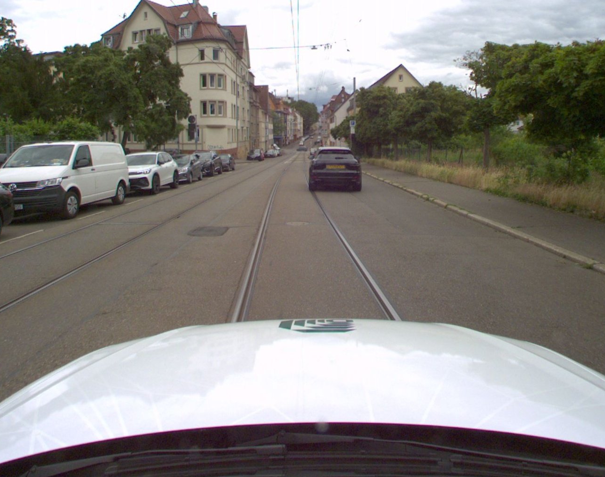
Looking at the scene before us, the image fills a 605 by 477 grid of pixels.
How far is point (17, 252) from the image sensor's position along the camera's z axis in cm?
723

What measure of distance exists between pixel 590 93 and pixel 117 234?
9.02 metres

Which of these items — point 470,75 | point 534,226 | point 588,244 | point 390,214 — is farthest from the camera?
point 470,75

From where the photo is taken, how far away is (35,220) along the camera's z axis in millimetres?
11535

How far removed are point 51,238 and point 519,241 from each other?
27.3 ft

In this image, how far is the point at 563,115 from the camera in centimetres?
1000

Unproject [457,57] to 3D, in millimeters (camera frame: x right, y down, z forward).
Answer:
(6376, -7260, 17461)

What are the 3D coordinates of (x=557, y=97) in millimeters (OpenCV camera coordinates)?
(5085, -2733, 8568)

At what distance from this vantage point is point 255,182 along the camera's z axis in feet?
70.0

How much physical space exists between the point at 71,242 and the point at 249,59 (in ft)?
237

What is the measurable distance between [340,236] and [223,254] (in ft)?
7.49

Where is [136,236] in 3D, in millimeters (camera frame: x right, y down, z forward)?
(-2977, -78, 8406)

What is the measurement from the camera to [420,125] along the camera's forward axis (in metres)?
23.5

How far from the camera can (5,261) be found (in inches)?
261

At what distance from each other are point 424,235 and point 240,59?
6362 cm

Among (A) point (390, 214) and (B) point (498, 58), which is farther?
(B) point (498, 58)

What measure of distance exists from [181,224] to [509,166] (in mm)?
12066

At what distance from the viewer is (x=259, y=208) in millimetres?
12124

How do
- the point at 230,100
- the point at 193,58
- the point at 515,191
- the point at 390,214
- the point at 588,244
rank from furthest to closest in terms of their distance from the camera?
the point at 230,100 > the point at 193,58 > the point at 515,191 > the point at 390,214 > the point at 588,244

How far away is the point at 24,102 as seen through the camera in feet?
113

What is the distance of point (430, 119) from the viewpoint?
75.9ft

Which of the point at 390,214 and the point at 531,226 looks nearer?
the point at 531,226

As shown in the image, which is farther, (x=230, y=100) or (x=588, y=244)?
(x=230, y=100)
